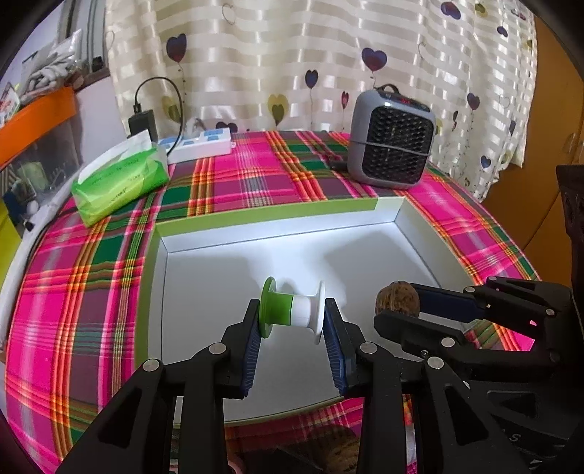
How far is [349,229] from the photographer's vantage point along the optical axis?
21.9cm

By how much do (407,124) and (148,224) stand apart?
12.75 inches

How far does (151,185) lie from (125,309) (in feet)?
0.53

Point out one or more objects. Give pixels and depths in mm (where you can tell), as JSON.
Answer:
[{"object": "plaid cloth", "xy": [91, 274]}, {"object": "green tissue pack", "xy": [122, 178], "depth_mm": 215}, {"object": "green-and-white spool", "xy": [293, 310], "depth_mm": 106}, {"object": "walnut", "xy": [397, 297], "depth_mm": 118}, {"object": "grey fan heater", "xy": [392, 140], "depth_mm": 238}, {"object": "shallow box", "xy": [369, 218], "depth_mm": 219}]

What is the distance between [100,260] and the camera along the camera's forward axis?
0.17 meters

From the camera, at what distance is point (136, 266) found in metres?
0.17

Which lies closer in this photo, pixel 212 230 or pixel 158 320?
pixel 158 320

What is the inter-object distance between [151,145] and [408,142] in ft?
1.11

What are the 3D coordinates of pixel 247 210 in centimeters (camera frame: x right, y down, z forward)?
(-3.5, -3.0, 17.5)

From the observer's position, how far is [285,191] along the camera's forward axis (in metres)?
0.26

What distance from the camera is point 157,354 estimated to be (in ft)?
0.38

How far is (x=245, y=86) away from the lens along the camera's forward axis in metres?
0.37

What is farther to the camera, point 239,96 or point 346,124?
point 346,124

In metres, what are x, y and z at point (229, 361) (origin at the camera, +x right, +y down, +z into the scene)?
(-0.023, 0.042, 0.073)

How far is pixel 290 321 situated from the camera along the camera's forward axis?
0.11 meters

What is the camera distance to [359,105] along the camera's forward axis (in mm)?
225

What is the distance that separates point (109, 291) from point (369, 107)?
1.087 feet

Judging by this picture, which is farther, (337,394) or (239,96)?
(239,96)
